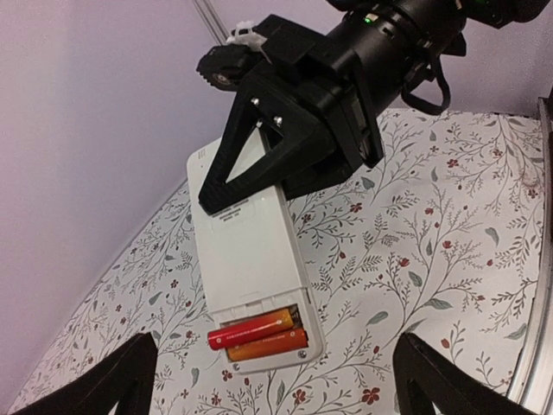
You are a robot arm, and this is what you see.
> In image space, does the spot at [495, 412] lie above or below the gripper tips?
below
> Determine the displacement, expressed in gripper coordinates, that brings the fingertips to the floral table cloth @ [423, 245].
right: 6.9 inches, down: 3.6 inches, forward: 8.1 inches
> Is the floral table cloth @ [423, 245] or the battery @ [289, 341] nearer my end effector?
the battery
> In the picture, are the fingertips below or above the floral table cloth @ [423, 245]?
below
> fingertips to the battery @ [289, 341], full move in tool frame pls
right: 0.3 inches, down: 0.9 inches, forward: 1.0 inches
